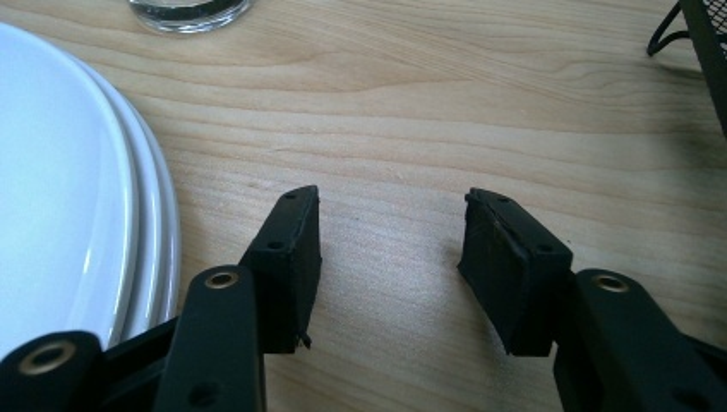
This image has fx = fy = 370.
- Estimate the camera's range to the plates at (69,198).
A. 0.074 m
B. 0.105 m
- B
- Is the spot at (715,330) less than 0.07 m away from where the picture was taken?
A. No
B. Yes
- A
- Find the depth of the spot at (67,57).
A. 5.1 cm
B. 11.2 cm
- B
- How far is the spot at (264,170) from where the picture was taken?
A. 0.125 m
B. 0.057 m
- A
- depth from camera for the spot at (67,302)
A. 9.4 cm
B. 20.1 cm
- A
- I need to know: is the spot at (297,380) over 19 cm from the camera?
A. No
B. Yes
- A
